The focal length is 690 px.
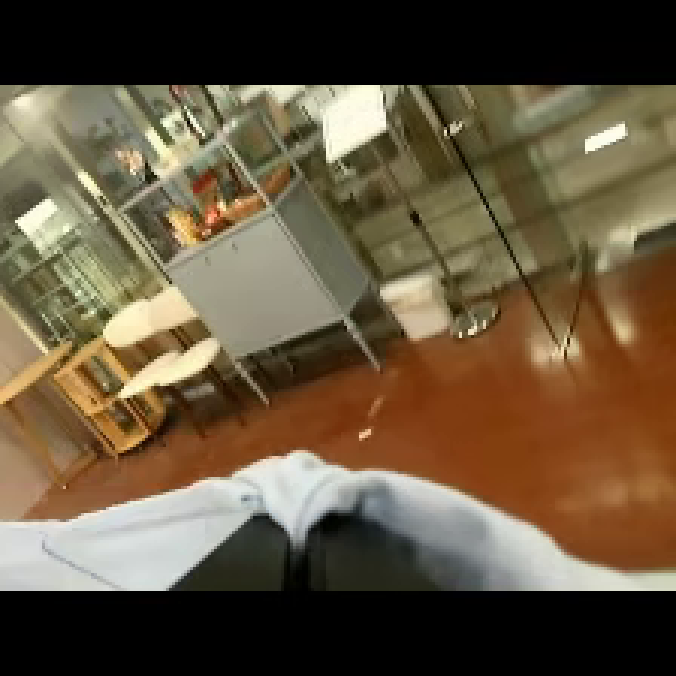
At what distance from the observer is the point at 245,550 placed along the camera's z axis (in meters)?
0.149

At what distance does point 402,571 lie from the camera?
0.136 meters

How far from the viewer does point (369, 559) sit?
144mm

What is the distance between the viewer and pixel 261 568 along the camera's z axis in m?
0.141

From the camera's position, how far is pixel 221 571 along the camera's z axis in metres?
0.137
